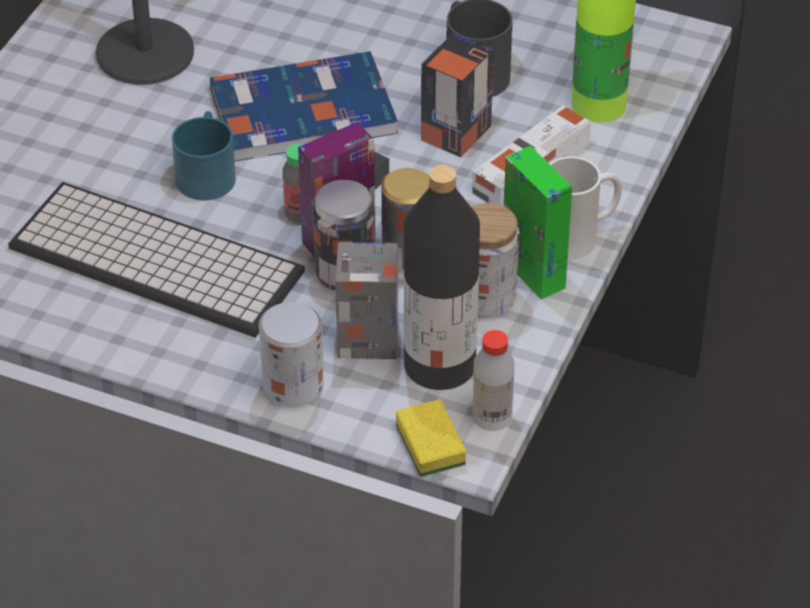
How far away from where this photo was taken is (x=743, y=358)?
152.51 inches

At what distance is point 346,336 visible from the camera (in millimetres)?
2855

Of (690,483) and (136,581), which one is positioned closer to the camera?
(136,581)

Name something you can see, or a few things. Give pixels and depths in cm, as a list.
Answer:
- can [291, 354]: 275.8 cm

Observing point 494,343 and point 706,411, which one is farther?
point 706,411

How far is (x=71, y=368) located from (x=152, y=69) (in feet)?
1.80

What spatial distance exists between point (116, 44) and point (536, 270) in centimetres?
73.8

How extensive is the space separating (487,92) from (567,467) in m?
0.80

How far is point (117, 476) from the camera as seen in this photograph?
2727mm

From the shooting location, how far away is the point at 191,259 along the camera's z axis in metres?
2.98

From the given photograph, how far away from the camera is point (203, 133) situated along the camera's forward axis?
10.173 feet

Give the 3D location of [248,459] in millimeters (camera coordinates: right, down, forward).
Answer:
(-172, 171, 2605)

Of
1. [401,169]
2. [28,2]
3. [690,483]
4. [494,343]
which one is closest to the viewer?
[494,343]

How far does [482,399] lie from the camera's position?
2.77 metres

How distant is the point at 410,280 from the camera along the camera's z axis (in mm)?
2740

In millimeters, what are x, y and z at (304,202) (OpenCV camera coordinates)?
(-126, -127, 2963)

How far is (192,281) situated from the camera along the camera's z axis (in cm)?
295.3

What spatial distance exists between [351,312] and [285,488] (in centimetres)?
29.4
